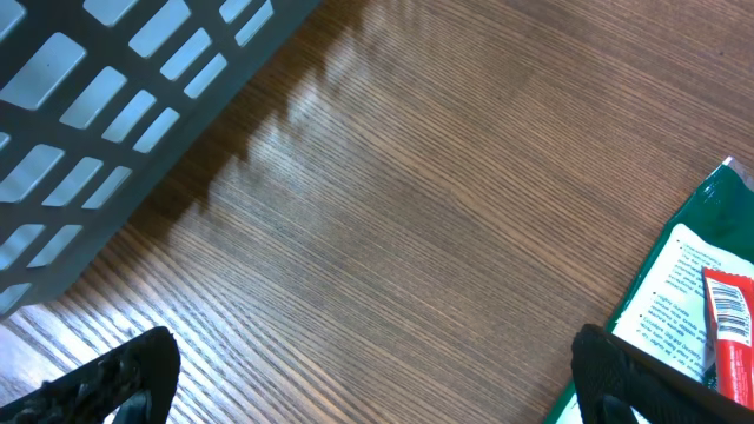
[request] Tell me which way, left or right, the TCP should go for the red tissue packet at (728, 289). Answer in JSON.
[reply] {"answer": "right"}
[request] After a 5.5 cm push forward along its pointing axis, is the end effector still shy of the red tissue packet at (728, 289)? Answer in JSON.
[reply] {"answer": true}
